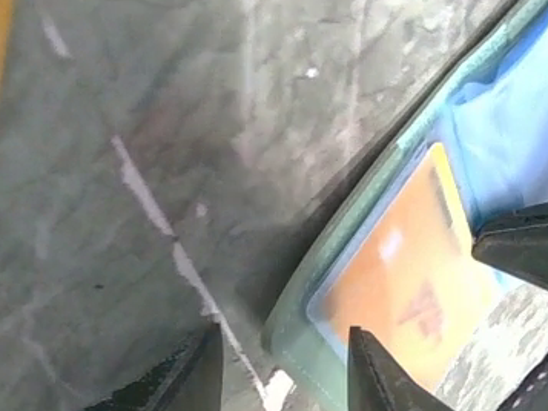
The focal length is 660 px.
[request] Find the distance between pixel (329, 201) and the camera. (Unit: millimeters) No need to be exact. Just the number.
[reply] 160
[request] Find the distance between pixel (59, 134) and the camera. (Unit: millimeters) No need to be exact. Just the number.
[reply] 111
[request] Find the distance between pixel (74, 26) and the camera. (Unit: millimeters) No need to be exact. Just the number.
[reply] 107
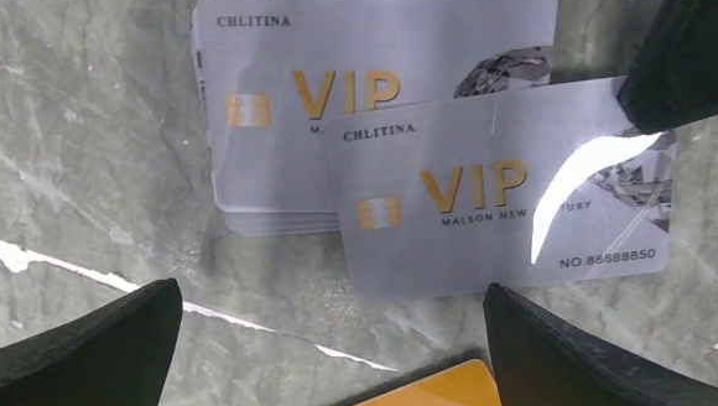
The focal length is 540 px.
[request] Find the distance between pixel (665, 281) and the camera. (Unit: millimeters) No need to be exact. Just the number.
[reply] 149
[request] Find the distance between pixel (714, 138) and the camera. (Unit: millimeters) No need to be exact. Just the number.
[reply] 136
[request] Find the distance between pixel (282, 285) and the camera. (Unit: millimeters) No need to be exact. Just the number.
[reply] 160
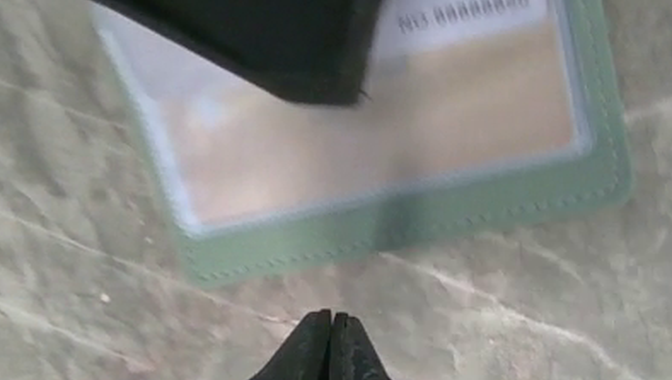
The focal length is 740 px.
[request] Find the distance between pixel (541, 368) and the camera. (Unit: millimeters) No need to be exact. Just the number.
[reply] 172
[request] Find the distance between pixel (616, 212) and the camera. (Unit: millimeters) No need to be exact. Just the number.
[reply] 156
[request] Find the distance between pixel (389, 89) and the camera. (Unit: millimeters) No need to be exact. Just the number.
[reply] 158
